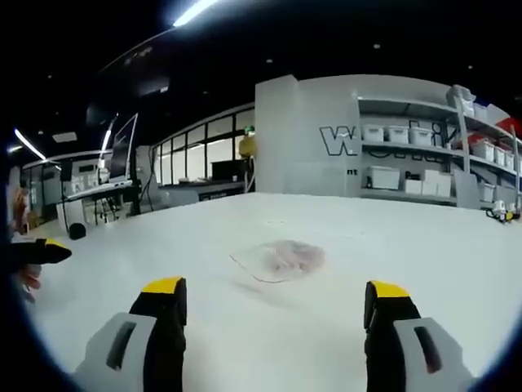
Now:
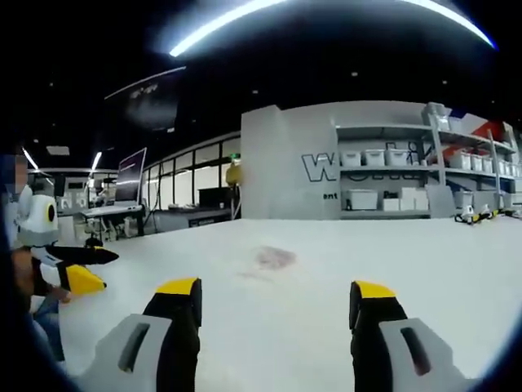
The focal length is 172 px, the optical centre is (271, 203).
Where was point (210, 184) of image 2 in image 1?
[223, 157]
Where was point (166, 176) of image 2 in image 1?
[179, 151]
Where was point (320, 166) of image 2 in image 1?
[340, 139]
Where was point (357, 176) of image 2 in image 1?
[379, 153]
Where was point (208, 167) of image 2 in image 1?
[221, 140]
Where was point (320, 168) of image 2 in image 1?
[340, 142]
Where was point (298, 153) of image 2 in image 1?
[316, 125]
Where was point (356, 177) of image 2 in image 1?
[377, 154]
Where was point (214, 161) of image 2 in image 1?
[227, 134]
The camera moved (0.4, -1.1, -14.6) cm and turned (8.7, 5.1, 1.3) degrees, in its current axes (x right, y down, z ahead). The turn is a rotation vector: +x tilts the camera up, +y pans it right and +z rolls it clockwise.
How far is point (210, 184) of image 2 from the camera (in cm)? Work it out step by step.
In image 1: (223, 157)
Lens distortion: small
Corrected for the turn = (223, 157) rotated by (-8.7, -5.1, -1.3) degrees = (207, 184)
Disparity in x = 207 - 210 = -3 px, too small to triangulate
Depth: about 420.6 cm
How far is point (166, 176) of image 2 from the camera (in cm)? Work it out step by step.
In image 1: (179, 151)
Lens distortion: too large to triangulate
Depth: about 467.6 cm
